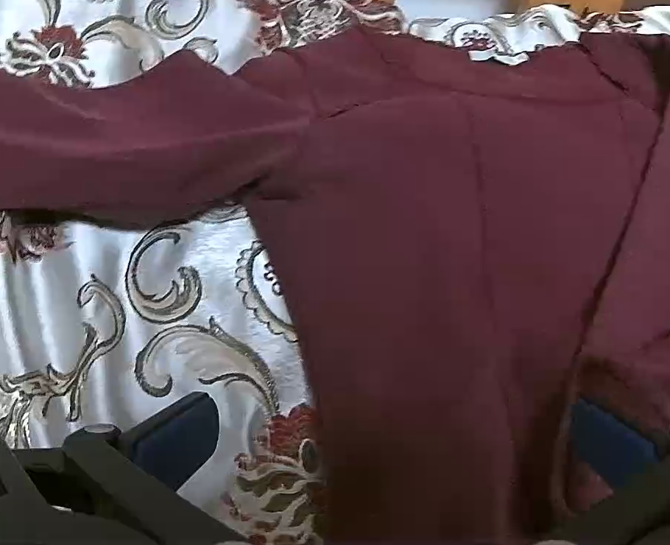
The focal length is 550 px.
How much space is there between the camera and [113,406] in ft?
0.75

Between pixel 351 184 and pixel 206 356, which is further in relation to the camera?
pixel 351 184

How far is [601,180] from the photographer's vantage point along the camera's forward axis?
0.34 metres

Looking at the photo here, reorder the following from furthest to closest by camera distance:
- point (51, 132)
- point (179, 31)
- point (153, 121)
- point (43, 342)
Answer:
point (179, 31)
point (153, 121)
point (51, 132)
point (43, 342)

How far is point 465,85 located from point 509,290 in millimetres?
177

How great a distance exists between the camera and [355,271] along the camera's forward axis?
0.965 ft

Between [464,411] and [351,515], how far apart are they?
0.239 feet

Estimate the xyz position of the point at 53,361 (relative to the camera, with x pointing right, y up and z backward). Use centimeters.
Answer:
(-13.4, -4.1, -23.4)

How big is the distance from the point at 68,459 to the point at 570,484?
0.708 ft

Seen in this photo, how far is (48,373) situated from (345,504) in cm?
14.6

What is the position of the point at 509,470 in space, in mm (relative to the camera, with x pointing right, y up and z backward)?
(76, -89, -227)

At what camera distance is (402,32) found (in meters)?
0.45

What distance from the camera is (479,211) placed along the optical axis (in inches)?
12.79

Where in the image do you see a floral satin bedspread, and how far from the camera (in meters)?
[20, 315], 0.236 meters

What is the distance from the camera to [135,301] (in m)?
0.27

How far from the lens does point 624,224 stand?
32.9cm

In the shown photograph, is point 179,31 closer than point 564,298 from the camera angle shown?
No

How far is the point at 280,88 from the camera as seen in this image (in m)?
0.36
